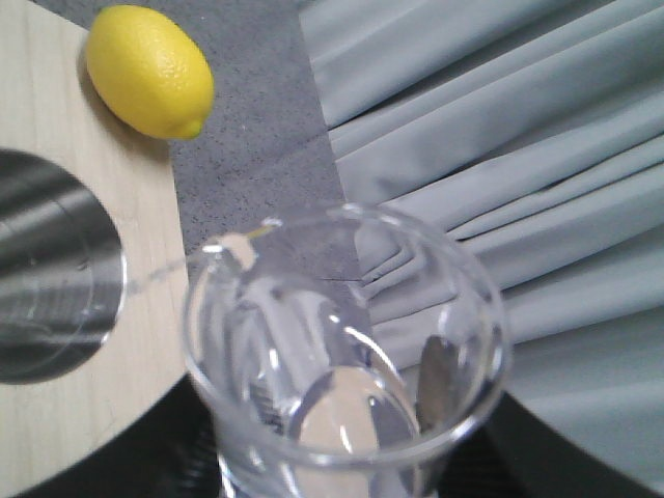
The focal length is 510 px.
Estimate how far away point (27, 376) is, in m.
0.109
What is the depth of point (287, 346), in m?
0.089
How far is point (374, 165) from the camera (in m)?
0.641
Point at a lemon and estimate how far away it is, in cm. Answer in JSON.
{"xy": [150, 73], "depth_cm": 29.3}
